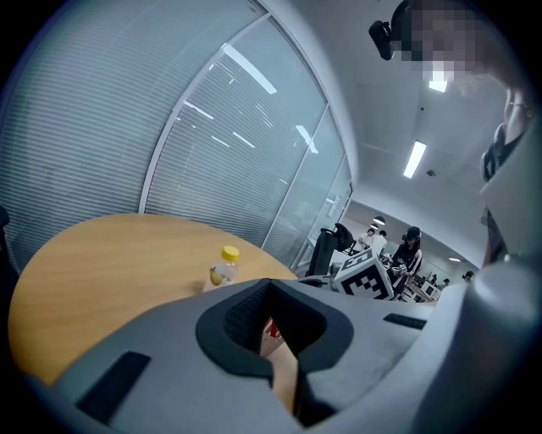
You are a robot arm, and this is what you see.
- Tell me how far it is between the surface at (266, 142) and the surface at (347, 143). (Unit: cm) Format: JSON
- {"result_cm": 187.4}
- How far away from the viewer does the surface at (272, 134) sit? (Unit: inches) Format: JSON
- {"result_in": 35.9}
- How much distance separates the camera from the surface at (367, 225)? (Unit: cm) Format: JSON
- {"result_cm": 411.0}
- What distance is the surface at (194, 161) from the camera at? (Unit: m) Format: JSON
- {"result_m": 0.642}
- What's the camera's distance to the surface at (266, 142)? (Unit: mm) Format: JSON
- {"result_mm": 914}
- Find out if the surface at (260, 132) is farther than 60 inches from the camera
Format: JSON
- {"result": false}
